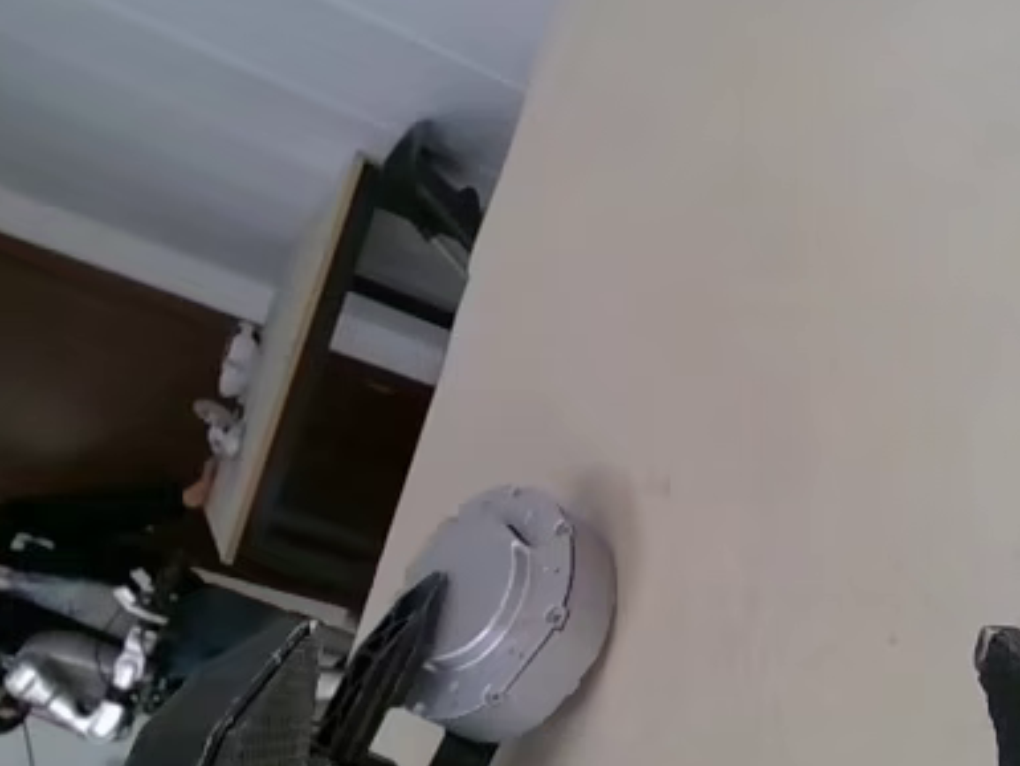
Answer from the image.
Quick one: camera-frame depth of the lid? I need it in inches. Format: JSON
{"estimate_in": 13.8}
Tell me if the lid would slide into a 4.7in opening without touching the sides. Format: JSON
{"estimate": true}
